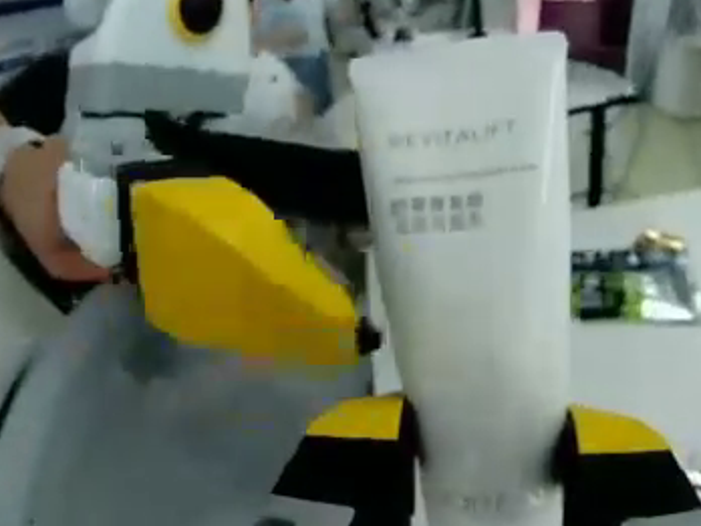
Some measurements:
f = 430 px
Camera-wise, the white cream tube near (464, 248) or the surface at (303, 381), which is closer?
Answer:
The white cream tube near (464, 248).
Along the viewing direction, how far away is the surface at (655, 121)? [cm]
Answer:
Approx. 270.5cm.
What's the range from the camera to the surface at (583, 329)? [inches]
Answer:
Approx. 12.9in.
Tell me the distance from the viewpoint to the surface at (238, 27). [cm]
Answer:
Approx. 14.9cm.
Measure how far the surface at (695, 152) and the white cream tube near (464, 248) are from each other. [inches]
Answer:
Approx. 123.4in.
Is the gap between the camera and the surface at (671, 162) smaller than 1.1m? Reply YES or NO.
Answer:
NO.
